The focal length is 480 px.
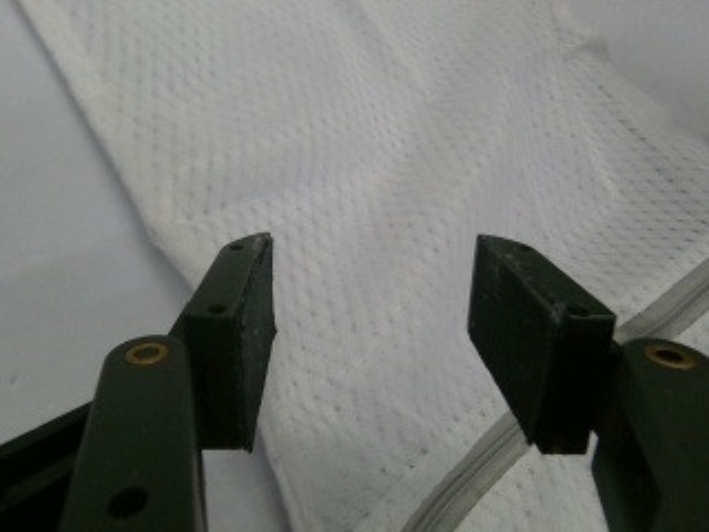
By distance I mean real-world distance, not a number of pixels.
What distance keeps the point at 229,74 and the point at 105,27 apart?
49 mm

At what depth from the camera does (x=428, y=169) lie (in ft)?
0.693

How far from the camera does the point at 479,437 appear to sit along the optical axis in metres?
0.164

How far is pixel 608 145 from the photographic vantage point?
265mm

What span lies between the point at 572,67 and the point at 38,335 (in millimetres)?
298

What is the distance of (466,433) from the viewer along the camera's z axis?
0.538ft

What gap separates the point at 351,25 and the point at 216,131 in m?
0.095

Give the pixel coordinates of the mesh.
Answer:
(388, 134)

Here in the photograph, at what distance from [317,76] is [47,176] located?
0.114 m

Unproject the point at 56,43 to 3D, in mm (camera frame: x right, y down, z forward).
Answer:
(-108, -81, 167)

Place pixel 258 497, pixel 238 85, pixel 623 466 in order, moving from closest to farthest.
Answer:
pixel 623 466 → pixel 258 497 → pixel 238 85

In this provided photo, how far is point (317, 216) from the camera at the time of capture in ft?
0.592

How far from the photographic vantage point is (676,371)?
6.8 centimetres

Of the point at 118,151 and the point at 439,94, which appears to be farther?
the point at 439,94

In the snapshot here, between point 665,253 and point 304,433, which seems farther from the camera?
point 665,253

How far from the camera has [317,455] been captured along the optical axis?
0.479ft

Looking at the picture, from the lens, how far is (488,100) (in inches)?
9.57

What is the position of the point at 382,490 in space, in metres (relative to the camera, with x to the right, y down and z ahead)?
(0.008, 0.069, 0.148)
